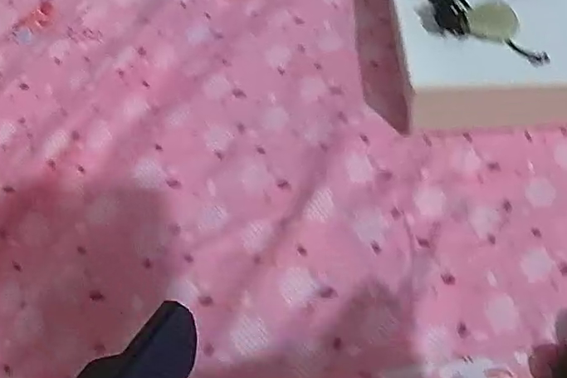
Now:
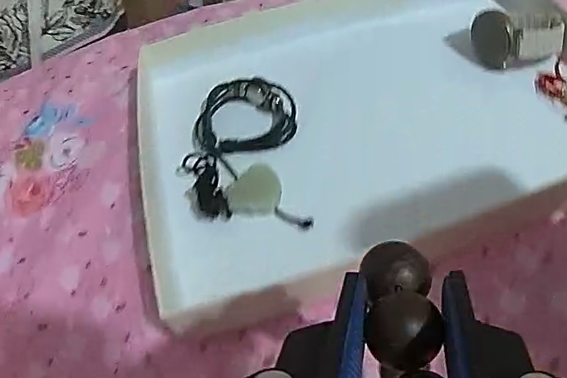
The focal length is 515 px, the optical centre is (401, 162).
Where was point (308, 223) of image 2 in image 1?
[541, 59]
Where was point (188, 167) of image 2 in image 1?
out of view
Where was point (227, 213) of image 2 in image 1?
[460, 32]
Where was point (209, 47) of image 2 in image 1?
out of view
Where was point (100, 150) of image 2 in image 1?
out of view
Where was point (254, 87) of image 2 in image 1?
out of view
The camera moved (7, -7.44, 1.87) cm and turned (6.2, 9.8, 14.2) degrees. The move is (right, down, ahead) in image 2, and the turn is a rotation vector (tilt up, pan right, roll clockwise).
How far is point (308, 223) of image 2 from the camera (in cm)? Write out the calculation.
Match in image 1: (541, 59)
Lens distortion: small
Without the rotation = (541, 59) rotated by (-6.2, -9.8, -14.2) degrees = (428, 98)
Disparity in y = 98 − 223 = -125 px
Pixels from centre = 98 − 162 = -64 px
Depth = (focal length × move down − pixels from centre × move ahead) / disparity = (515 × (-7.44) − (-64) × 1.87) / (-125) = (-3831.6 − (-119.68)) / (-125) = -3711.92 / (-125) = 29.7 cm
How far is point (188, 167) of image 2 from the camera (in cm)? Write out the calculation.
Match in image 1: out of view, so can't triangulate
Depth by eye ≈ 31.5 cm
